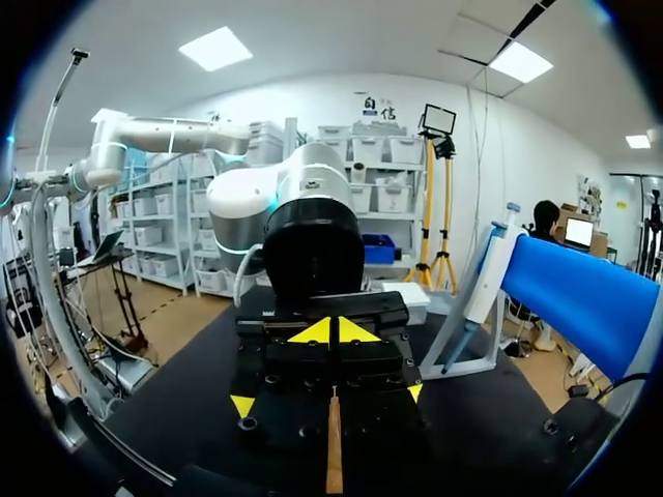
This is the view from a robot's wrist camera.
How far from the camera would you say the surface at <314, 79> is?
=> About 207.3 cm
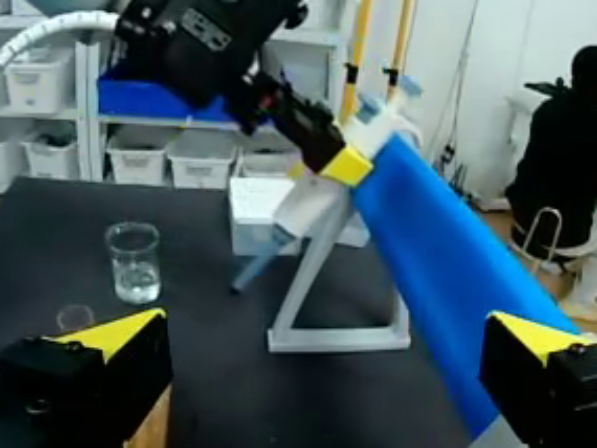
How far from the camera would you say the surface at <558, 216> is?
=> About 140.5 cm
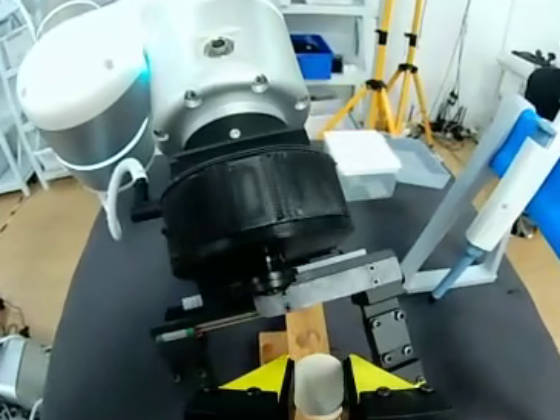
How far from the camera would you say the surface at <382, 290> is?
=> About 15.0 cm
